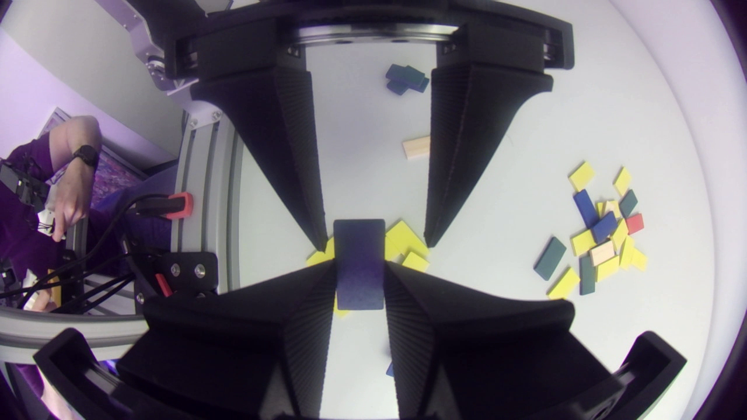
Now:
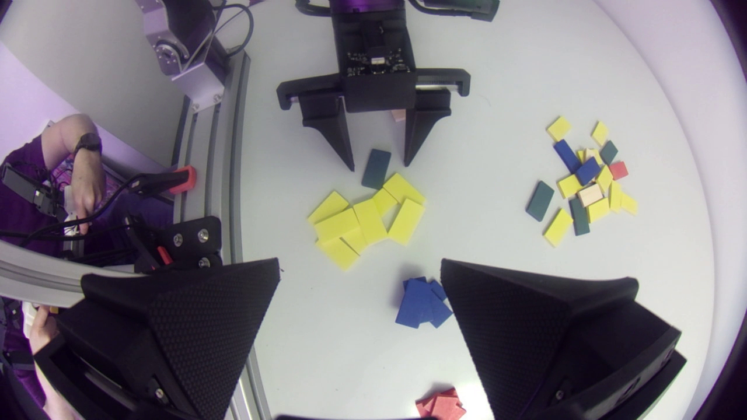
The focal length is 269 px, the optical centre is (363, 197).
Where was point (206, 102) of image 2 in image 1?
[204, 119]
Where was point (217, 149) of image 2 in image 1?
[214, 176]
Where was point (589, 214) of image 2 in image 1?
[597, 274]
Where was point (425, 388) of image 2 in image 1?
out of view
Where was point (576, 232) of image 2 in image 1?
[581, 292]
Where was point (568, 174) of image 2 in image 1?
[584, 229]
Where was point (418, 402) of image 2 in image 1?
out of view
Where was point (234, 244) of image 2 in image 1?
[232, 277]
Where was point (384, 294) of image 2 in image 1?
[379, 342]
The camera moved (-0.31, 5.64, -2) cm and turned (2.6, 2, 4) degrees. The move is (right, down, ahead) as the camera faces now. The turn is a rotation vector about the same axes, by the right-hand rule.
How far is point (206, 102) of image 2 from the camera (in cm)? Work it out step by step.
Match in image 1: (204, 119)
Lens distortion: too large to triangulate
Depth by eye ≈ 29.7 cm
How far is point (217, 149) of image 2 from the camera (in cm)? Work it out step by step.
Match in image 1: (214, 176)
Lens distortion: too large to triangulate
Depth by eye ≈ 27.3 cm
